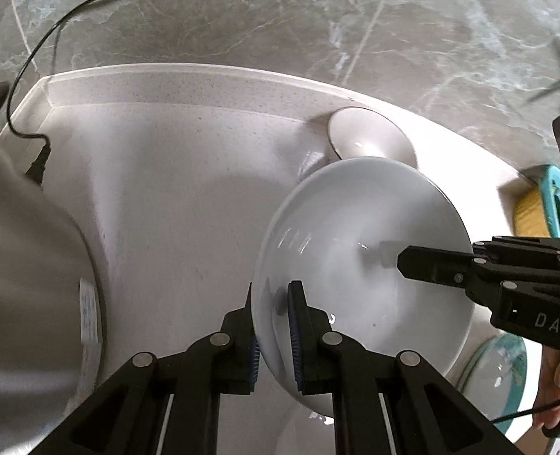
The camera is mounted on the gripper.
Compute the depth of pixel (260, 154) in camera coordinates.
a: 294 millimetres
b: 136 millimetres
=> a
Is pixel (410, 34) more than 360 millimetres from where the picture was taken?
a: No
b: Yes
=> a
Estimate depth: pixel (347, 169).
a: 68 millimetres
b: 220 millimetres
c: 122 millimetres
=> c
